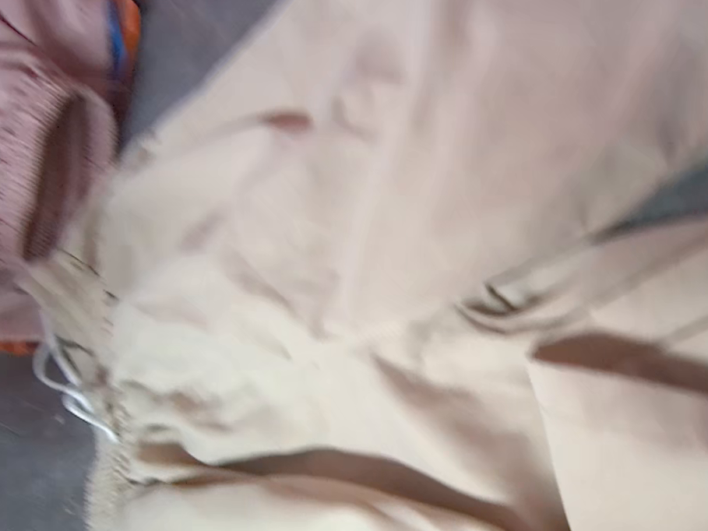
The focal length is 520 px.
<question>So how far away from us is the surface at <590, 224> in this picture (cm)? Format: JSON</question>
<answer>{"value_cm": 25.1}</answer>
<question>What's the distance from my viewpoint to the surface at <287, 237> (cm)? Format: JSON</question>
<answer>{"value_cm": 33.5}</answer>
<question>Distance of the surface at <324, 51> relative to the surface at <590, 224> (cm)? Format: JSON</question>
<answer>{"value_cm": 25.1}</answer>
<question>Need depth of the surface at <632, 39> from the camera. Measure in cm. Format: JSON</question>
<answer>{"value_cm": 26.4}</answer>
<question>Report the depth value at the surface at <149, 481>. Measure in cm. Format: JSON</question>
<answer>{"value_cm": 38.6}</answer>
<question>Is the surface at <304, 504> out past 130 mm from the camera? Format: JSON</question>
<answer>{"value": true}</answer>
